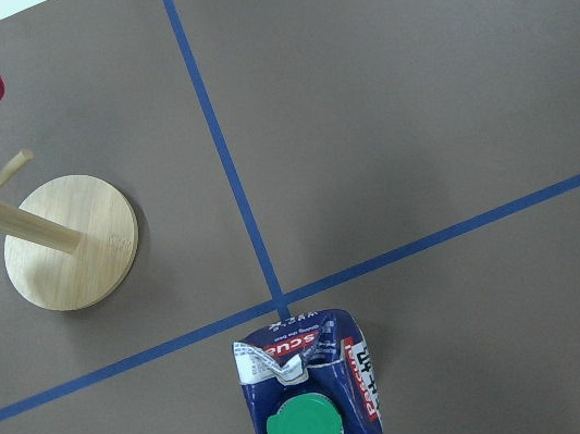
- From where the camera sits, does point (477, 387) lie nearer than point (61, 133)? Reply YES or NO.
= YES
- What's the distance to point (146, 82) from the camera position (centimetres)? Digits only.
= 51.1
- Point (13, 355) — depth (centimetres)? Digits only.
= 46.3
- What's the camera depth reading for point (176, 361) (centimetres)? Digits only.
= 44.4
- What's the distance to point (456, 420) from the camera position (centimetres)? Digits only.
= 40.8
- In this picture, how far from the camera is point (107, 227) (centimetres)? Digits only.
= 46.7
